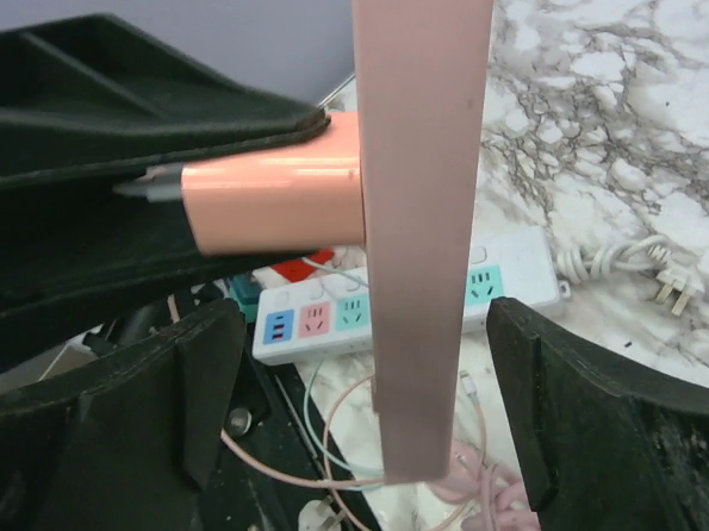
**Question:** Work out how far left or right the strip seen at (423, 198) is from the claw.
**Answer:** 1.5 centimeters right

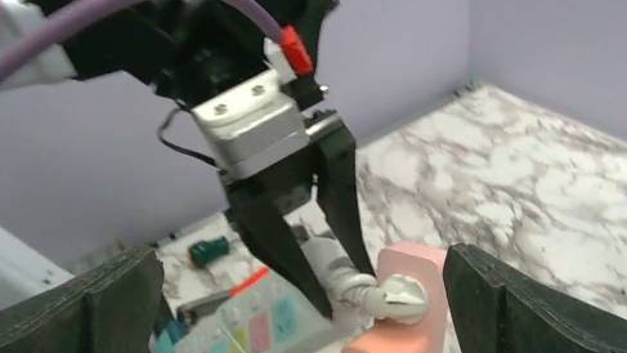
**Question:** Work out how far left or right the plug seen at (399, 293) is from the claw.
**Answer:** 5.4 centimeters right

